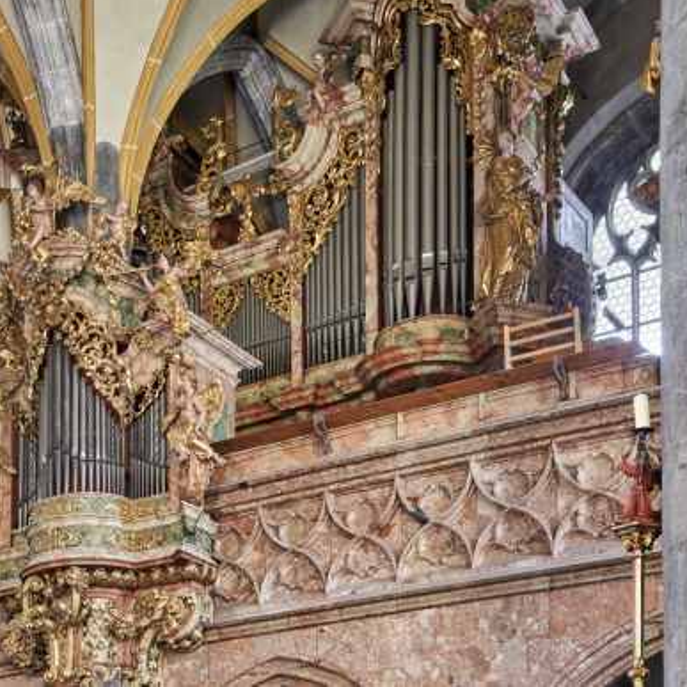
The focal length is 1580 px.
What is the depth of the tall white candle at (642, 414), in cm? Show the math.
Endpoints: (639, 393), (643, 429)
Physical size: about 13.2 cm
Size in pixels = sqrt((643 - 639)^2 + (429 - 393)^2) = 36 px
Distance from the camera = focal length * physical size / size in pixels = 1580 * 13.2 / 36 = 579.3 cm
